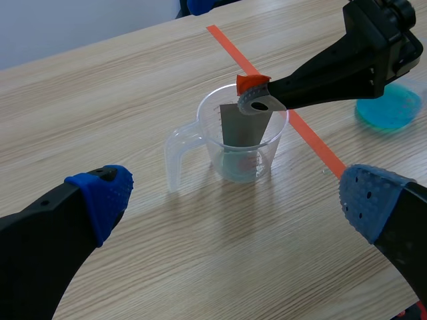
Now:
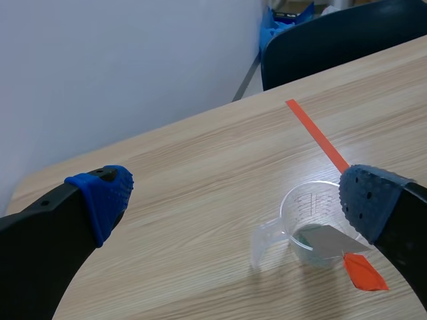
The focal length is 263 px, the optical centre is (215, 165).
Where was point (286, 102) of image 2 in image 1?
[207, 28]
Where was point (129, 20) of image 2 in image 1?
out of view
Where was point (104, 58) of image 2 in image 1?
out of view
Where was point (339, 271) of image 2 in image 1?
[264, 186]
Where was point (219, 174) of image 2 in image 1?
[131, 101]
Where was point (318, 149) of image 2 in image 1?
[241, 71]
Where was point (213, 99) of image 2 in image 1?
hidden
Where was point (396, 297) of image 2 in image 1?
[316, 202]
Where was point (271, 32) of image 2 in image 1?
out of view
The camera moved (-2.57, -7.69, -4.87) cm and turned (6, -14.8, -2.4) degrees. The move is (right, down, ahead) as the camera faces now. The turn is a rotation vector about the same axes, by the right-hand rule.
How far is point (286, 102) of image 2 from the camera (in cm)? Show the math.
Match in image 1: (207, 28)
Lens distortion: small
Without the rotation = (207, 28) rotated by (-6, 14.8, 2.4) degrees = (280, 59)
Parallax in y = 59 - 102 = -43 px
Pixels from centre = 59 - 165 = -106 px
Depth = (focal length * move down - pixels from centre * move ahead) / parallax = (263 * (-7.69) - (-106) * (-4.87)) / (-43) = (-2022.47 - 516.22) / (-43) = -2538.69 / (-43) = 59.0 cm
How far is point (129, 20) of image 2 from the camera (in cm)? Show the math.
Match in image 1: out of view, so can't triangulate
Estimated depth: about 86.3 cm
